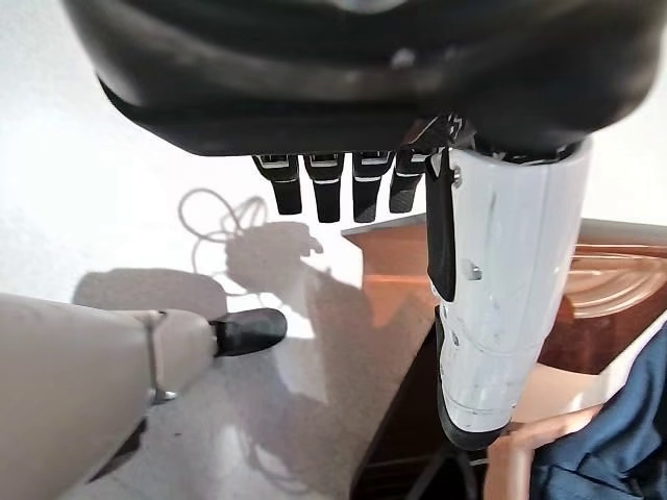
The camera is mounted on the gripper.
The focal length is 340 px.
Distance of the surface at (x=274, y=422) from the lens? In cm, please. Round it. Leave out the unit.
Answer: 48
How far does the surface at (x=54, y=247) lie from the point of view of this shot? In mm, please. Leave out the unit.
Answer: 465
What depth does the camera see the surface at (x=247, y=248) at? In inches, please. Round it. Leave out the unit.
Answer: 20
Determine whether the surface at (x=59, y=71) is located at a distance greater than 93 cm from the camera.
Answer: no
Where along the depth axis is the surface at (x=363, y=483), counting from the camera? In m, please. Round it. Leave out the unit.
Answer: 0.44
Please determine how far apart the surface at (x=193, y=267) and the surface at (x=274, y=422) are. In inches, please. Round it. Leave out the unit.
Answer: 10
